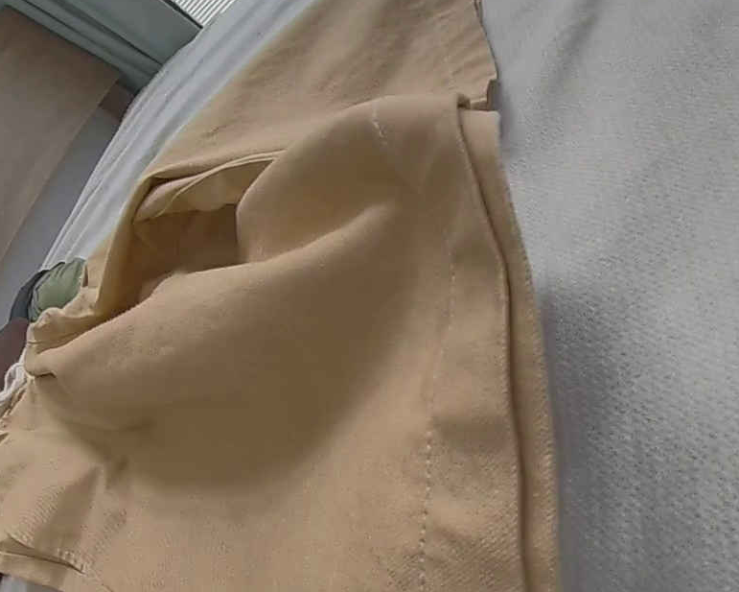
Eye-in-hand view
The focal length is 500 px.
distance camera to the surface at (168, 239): 9.4 inches
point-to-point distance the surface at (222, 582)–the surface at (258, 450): 2.0 inches
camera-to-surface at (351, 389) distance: 5.6 inches
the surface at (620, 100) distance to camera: 5.6 inches
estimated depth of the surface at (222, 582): 6.1 inches
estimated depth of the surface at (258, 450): 6.6 inches
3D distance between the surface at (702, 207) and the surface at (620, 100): 2.1 inches
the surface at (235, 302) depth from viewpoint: 6.2 inches
